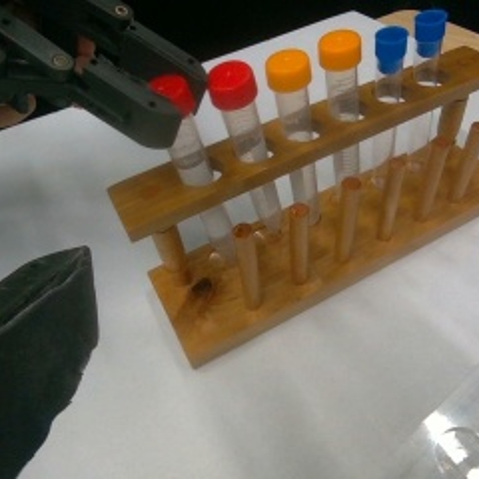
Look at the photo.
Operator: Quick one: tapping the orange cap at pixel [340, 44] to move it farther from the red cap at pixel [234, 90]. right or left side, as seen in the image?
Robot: left
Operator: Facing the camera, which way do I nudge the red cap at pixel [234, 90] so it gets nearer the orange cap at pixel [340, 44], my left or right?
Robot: left
